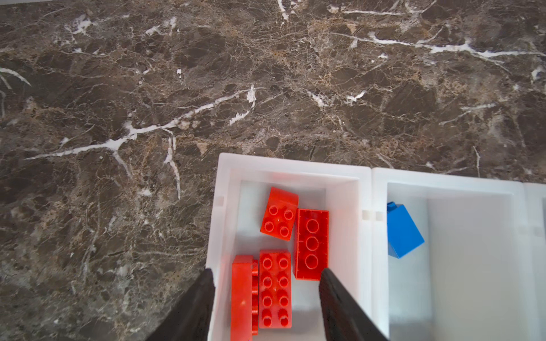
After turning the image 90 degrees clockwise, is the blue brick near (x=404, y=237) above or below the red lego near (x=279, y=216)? Below.
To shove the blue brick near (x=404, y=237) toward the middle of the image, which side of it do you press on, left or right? Right.
